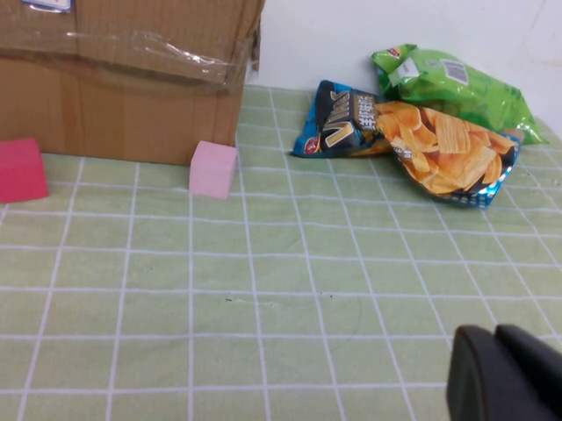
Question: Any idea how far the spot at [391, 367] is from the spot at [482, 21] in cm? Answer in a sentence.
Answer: Going straight from the spot at [391, 367] to the spot at [482, 21] covers 50.3 cm.

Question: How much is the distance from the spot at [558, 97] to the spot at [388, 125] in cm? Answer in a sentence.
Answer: Taking depth into account, the spot at [558, 97] and the spot at [388, 125] are 37.8 cm apart.

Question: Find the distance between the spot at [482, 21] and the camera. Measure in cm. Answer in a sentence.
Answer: The spot at [482, 21] is at a depth of 69.5 cm.

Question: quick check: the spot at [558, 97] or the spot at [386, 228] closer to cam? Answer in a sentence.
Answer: The nearer to the camera, of the spot at [558, 97] and the spot at [386, 228], is the spot at [386, 228].

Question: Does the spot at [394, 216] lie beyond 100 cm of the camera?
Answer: Nope

